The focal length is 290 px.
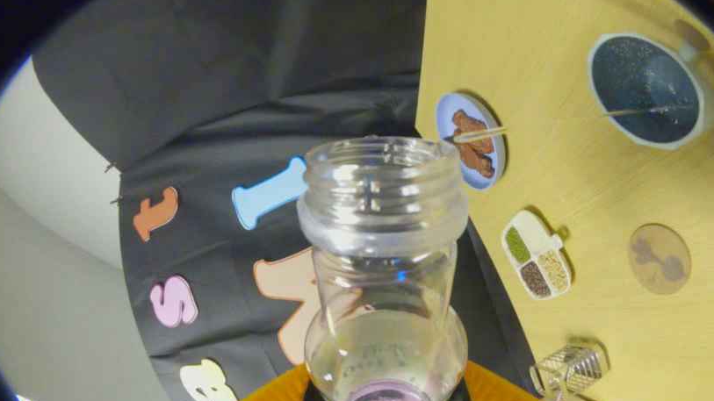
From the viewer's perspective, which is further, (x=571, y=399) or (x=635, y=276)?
(x=571, y=399)

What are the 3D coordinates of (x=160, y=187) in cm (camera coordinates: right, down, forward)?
(-88.5, -11.3, 107.9)

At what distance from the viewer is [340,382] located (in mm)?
86

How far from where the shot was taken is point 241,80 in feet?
2.99

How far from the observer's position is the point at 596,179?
0.746ft

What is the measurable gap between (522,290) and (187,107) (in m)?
1.28

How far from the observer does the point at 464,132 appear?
1.507 ft

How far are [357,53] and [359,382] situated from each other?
3.417 feet

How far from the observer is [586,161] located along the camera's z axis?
237 millimetres

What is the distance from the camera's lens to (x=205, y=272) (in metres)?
0.88

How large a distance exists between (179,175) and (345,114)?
735mm

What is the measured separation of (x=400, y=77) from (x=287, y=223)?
694 millimetres

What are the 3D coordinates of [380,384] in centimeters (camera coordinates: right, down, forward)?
(0.7, 7.4, 8.2)

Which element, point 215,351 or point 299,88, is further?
point 299,88

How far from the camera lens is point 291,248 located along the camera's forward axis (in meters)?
0.83

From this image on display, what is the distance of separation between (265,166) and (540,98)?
0.87m

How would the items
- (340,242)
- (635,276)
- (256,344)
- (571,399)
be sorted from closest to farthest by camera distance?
1. (340,242)
2. (635,276)
3. (571,399)
4. (256,344)

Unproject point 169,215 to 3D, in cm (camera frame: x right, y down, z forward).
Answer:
(-78.0, 3.1, 101.9)

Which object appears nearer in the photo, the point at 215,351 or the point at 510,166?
the point at 510,166

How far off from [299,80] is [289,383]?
3.504 ft

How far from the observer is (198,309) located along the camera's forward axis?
842 mm

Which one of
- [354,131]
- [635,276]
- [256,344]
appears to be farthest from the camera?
[354,131]

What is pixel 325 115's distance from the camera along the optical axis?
0.98 metres
